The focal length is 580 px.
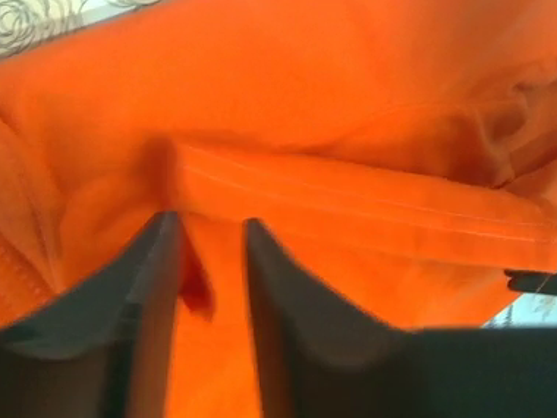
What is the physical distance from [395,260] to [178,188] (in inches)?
4.82

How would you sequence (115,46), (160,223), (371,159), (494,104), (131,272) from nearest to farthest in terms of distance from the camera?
(131,272), (160,223), (115,46), (371,159), (494,104)

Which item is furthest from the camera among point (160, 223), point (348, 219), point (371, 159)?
point (371, 159)

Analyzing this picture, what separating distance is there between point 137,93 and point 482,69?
16.0 centimetres

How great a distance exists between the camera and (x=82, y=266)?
0.171 meters

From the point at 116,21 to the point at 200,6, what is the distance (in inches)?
1.05

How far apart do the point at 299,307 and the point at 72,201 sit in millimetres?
98

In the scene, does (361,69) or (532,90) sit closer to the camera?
(361,69)

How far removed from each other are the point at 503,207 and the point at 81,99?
0.159 meters

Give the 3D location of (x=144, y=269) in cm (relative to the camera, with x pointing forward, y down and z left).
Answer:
(10.3, 1.1, 2.4)

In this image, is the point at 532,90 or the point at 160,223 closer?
the point at 160,223

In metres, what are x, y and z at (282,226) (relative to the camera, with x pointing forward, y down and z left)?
(0.194, 0.006, -0.001)

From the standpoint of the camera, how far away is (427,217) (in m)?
0.210

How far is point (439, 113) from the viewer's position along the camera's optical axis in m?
0.247

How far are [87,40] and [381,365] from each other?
14.2 cm

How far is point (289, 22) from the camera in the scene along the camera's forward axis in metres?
0.188

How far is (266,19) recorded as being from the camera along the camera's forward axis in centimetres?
18.2

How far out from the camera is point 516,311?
1.268 feet

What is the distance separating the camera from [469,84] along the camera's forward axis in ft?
0.828

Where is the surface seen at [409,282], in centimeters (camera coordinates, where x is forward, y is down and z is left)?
(27.7, 3.3, -6.0)

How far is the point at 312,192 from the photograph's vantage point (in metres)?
0.195

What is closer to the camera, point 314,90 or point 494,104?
point 314,90

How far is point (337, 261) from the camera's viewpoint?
0.792 feet
